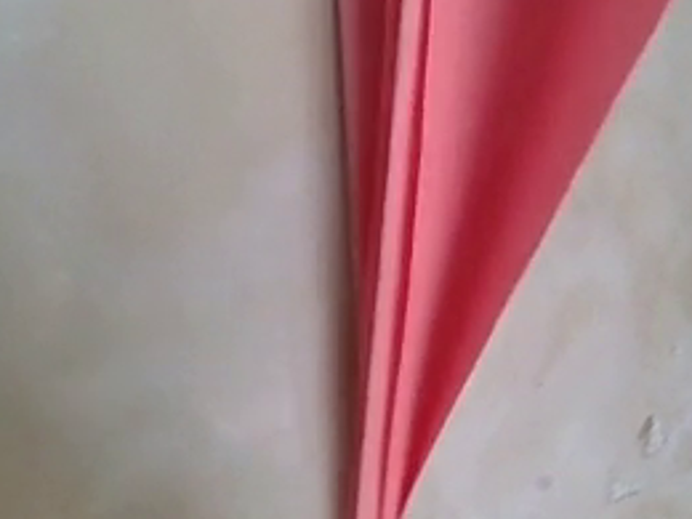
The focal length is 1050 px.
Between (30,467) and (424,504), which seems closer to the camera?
(30,467)

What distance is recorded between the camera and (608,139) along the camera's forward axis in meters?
0.138

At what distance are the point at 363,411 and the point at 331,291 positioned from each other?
0.49 inches

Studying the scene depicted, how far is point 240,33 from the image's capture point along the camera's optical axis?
0.089 meters

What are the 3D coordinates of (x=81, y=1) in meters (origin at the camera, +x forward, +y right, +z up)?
(0.077, -0.019, 0.019)

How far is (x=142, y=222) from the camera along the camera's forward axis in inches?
3.30

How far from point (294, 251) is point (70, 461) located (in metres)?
0.029

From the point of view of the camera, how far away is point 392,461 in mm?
107

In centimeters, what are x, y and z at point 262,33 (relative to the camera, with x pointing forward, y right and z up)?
(9.1, -0.7, 1.9)

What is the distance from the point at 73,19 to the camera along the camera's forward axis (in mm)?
77

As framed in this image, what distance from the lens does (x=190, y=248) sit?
3.46 inches

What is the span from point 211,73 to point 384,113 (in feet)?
0.060

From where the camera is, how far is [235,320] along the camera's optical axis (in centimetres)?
9.3

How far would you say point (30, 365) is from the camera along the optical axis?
0.078 m

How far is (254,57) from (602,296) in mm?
72

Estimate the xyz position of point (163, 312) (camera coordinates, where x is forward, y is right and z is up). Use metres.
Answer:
(0.087, -0.015, -0.005)

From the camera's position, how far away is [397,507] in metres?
0.110
